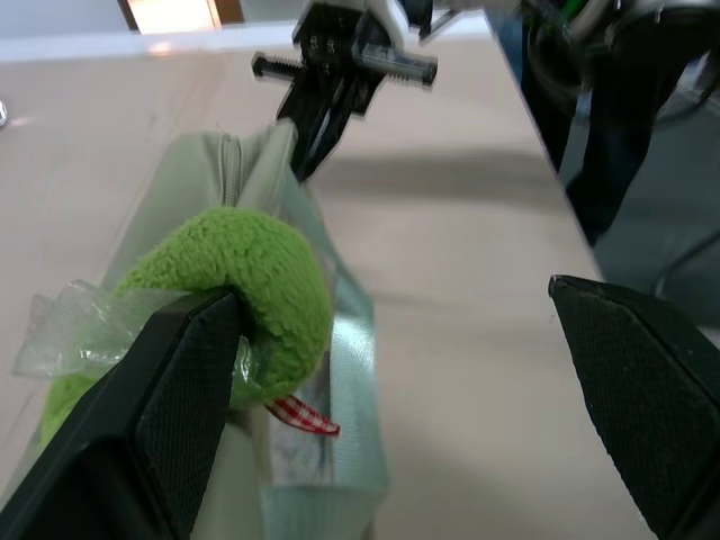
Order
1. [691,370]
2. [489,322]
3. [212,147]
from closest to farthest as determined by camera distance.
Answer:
[691,370], [212,147], [489,322]

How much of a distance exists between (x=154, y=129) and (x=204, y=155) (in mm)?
372

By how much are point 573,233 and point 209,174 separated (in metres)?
0.29

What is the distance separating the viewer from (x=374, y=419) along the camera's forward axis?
0.783 feet

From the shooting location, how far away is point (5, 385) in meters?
0.28

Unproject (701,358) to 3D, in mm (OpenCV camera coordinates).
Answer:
(48, 13, 63)

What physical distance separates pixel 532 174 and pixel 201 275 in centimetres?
36.6

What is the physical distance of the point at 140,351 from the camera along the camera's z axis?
6.8cm

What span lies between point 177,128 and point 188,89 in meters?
0.09

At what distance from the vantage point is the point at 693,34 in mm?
282

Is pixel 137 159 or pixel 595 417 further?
pixel 137 159

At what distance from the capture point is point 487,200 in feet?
1.24

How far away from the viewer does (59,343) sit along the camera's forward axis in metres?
0.09

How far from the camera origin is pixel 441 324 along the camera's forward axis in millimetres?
297

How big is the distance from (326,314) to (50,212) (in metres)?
0.40

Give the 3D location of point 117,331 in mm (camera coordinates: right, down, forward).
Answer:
(-52, 13, 93)

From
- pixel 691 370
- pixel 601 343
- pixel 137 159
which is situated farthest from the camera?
pixel 137 159

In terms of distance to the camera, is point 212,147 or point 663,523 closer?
point 663,523

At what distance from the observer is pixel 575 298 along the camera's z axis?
0.307 feet

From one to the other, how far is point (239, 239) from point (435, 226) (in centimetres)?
27.6

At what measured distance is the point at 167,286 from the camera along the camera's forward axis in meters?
0.10

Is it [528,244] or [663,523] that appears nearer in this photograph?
[663,523]

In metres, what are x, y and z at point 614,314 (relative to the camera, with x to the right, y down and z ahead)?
(0.044, 0.008, 0.078)
